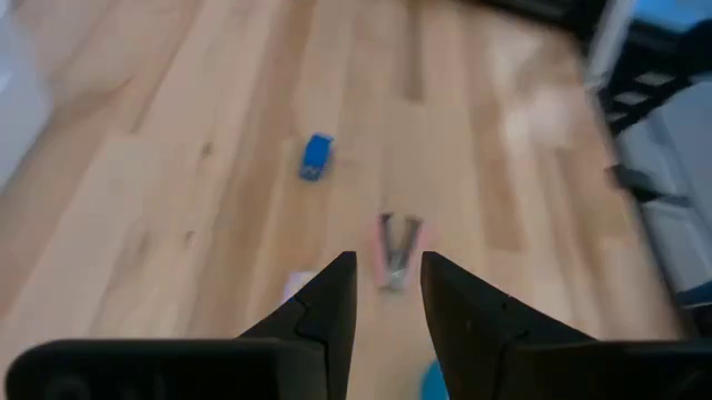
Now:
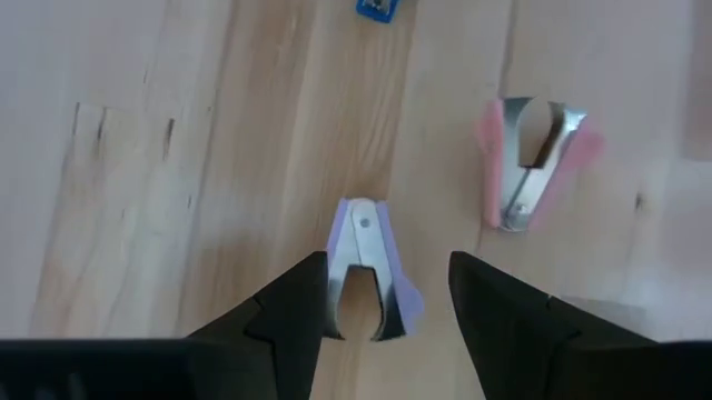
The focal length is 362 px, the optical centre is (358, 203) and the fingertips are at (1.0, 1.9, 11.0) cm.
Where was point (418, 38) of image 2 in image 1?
[333, 189]
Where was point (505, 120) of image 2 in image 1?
[382, 227]
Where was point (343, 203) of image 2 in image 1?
[293, 274]
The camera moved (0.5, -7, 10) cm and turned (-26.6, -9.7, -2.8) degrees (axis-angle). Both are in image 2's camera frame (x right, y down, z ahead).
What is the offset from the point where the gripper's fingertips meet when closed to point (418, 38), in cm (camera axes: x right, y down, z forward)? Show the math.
In image 1: (333, 189)
Lens distortion: small
Without the rotation = (333, 189) rotated by (26.6, 9.7, 2.8) degrees = (402, 3)
Shift in y = 3 - 38 = -35 px
Pixels from centre = 3 - 203 = -200 px
Depth = (focal length * move down - pixels from centre * move ahead) / shift = (362 * (-7) - (-200) * 10) / (-35) = (-2534 - (-2000)) / (-35) = -534 / (-35) = 15.3 cm
Right of the camera = (x - centre x) * depth / focal length = (418 - 358) * 15.3 / 362 = 2.5 cm
Down from the camera = (y - centre y) * depth / focal length = (38 - 203) * 15.3 / 362 = -7.0 cm
From the fingertips = (right, down, depth) - fingertips = (2.5, -7.0, 15.3) - (1.0, 1.9, 11.0) = (1.5, -8.9, 4.3) cm
Between the fingers? no
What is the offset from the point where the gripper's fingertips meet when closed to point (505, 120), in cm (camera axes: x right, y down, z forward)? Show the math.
In image 1: (382, 227)
Lens distortion: small
Without the rotation = (382, 227) rotated by (26.6, 9.7, 2.8) degrees = (454, 52)
Shift in y = 52 - 120 = -68 px
Pixels from centre = 52 - 203 = -151 px
Depth = (focal length * move down - pixels from centre * move ahead) / shift = (362 * (-7) - (-151) * 10) / (-68) = (-2534 - (-1510)) / (-68) = -1024 / (-68) = 15.1 cm
Right of the camera = (x - centre x) * depth / focal length = (505 - 358) * 15.1 / 362 = 6.1 cm
Down from the camera = (y - centre y) * depth / focal length = (120 - 203) * 15.1 / 362 = -3.5 cm
From the fingertips = (right, down, depth) - fingertips = (6.1, -3.5, 15.1) - (1.0, 1.9, 11.0) = (5.1, -5.4, 4.1) cm
Between the fingers? no
